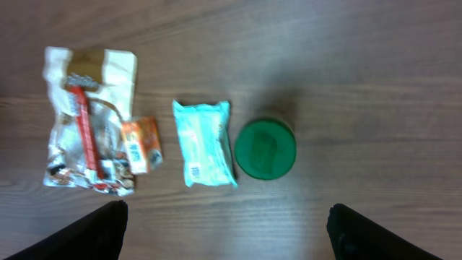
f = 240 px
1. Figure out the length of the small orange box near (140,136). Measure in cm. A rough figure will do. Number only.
8
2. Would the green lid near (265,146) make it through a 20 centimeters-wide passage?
Yes.
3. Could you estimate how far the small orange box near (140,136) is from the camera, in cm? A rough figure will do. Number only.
31
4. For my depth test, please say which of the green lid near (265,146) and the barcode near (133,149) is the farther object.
barcode
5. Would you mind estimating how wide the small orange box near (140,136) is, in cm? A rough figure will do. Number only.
5
